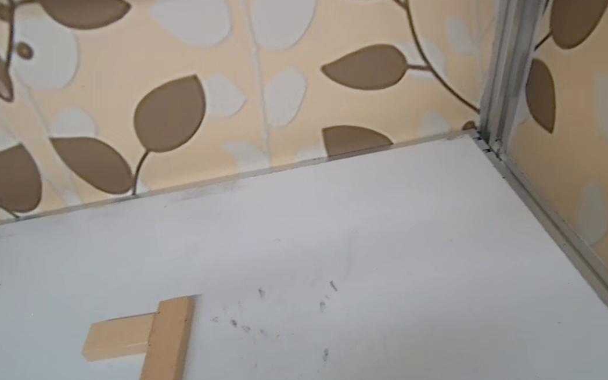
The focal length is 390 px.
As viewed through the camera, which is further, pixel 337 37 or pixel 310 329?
pixel 337 37

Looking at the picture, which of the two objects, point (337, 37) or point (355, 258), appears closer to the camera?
point (355, 258)

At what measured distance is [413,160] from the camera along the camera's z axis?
514 mm

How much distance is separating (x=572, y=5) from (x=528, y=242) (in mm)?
231

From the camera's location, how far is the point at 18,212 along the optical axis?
53.7cm

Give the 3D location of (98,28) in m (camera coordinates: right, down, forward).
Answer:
(-0.220, -0.159, 0.446)

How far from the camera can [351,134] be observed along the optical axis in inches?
21.87

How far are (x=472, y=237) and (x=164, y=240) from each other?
1.136 ft

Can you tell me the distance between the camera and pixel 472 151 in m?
0.503

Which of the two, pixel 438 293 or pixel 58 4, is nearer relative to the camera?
pixel 438 293

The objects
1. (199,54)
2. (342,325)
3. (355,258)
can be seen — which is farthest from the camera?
(199,54)

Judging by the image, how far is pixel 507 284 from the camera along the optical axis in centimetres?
35.1

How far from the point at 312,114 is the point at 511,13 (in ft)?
0.854

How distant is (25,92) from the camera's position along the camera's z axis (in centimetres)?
46.0

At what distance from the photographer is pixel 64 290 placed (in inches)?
16.72

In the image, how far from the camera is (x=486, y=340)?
0.314 m

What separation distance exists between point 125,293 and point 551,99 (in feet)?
1.698

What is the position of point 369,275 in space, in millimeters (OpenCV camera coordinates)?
(66, 81, 382)

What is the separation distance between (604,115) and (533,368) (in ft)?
0.799

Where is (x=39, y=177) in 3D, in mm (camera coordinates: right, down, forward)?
(-336, -12, 515)

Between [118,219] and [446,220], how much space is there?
398 mm

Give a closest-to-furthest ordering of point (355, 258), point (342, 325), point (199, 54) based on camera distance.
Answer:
point (342, 325) → point (355, 258) → point (199, 54)

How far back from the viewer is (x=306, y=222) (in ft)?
1.492
